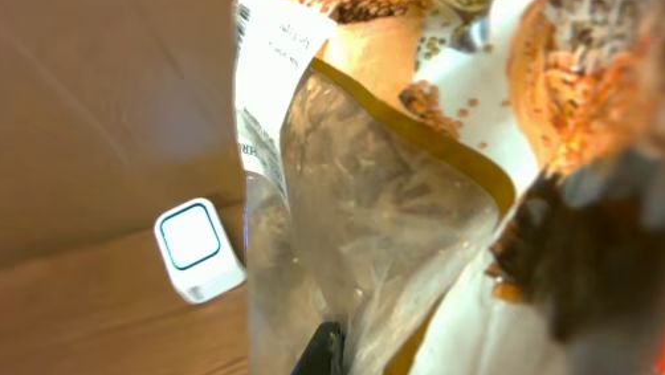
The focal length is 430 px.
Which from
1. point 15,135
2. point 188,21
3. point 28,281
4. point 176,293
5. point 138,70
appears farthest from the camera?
point 28,281

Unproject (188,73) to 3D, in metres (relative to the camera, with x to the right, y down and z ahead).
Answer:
(-0.176, -0.140, 0.534)

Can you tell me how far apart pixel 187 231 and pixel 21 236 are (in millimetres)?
335

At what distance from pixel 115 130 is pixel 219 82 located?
0.163 meters

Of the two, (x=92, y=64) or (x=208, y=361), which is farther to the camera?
(x=208, y=361)

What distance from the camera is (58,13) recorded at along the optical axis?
46.1cm

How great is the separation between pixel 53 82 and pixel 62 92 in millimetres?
15

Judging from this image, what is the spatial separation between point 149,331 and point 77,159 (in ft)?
0.875

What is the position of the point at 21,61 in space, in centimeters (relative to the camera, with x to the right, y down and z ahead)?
(-35.2, -14.3, 49.8)

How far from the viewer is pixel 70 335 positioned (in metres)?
0.653

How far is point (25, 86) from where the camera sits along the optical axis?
20.57 inches

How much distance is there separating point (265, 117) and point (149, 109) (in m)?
0.502

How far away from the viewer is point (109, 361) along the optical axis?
61.4 centimetres

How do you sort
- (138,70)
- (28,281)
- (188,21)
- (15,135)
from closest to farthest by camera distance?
(188,21) → (138,70) → (15,135) → (28,281)

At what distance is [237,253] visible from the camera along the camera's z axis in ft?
2.233

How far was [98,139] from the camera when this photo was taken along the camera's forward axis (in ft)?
1.957

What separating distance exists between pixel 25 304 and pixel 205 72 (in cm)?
50.2

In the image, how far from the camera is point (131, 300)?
670 mm

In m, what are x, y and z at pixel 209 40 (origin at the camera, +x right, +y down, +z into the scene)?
(-0.142, -0.171, 0.505)

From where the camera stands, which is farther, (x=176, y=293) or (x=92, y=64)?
(x=176, y=293)

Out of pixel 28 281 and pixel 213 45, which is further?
pixel 28 281

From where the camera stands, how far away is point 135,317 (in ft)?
2.130

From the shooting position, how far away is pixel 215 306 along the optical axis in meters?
0.635
